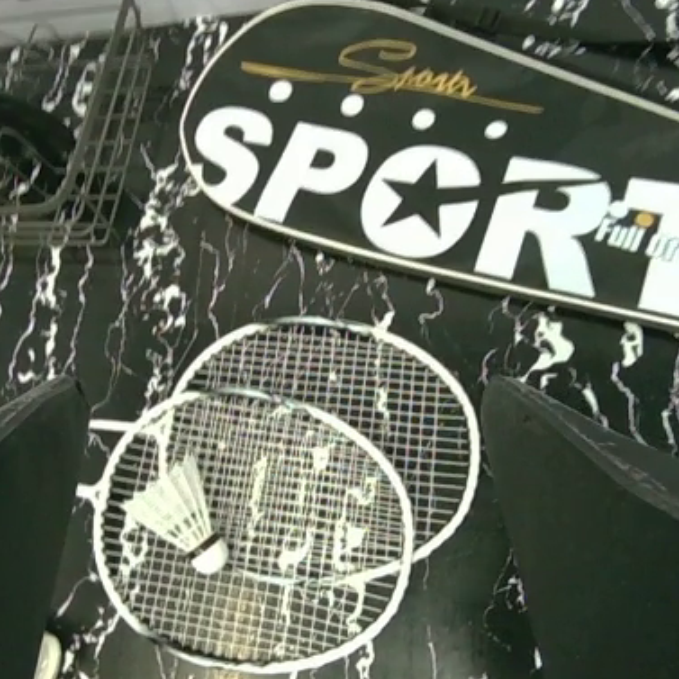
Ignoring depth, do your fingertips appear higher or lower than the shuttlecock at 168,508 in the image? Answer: Higher
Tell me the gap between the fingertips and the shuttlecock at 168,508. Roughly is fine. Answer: Approx. 39 cm
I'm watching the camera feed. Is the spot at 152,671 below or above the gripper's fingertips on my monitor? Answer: Below
